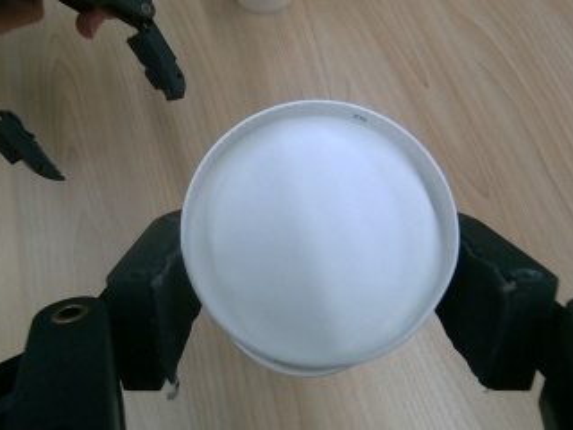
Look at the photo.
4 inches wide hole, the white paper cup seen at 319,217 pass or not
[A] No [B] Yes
B
